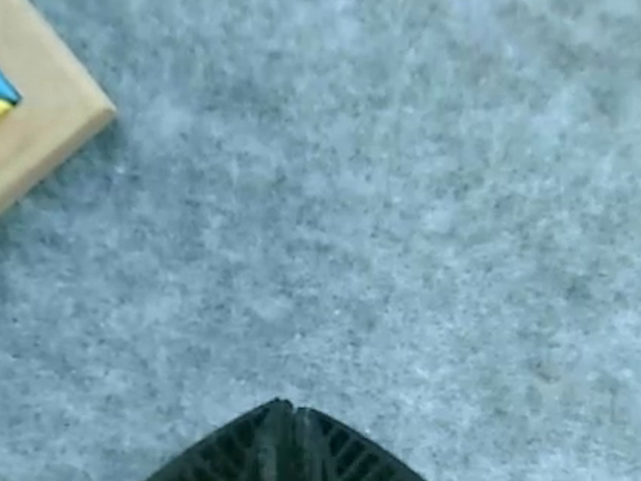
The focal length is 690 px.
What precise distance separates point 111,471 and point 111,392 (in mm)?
15

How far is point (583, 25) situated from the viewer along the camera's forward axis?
13.0 cm

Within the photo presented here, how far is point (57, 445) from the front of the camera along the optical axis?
13.1 centimetres

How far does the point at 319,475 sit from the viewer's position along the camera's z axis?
106 mm

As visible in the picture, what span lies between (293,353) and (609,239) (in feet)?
0.212

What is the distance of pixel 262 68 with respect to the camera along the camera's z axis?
12.9cm

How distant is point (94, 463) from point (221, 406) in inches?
1.05

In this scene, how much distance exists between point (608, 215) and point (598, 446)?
0.046 metres

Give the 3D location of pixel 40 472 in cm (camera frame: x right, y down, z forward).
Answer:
(-5.4, 4.5, 13.2)

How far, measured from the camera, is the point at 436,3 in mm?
129

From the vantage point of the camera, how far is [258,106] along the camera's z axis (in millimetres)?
129

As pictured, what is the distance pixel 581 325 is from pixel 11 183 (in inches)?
4.25

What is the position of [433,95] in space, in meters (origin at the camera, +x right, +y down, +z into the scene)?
(0.021, -0.027, 0.130)

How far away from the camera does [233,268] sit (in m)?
0.131

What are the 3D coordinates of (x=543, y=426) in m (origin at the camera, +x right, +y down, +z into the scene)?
(0.044, 0.037, 0.134)

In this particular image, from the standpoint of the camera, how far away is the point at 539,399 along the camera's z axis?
0.134 metres

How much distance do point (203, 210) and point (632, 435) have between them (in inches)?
3.75

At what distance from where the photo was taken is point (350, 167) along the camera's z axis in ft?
0.427
